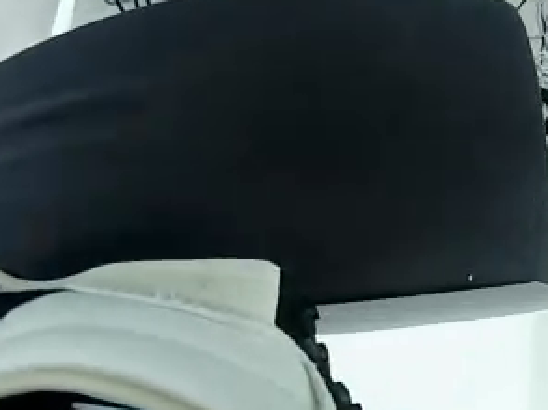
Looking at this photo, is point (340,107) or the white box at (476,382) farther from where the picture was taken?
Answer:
The more distant is point (340,107).
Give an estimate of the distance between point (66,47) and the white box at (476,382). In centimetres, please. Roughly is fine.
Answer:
Around 64 centimeters.
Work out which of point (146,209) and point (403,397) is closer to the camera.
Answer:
That's point (403,397).
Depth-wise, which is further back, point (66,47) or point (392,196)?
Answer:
Point (66,47), I'd say.
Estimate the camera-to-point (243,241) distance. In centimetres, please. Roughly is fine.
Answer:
The depth is 43 centimeters.
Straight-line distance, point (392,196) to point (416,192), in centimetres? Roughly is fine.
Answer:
Roughly 3 centimeters in a straight line.
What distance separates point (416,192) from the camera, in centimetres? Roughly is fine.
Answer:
It's roughly 41 centimeters from the lens.
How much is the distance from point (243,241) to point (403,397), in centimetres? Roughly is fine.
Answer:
The distance is about 24 centimeters.
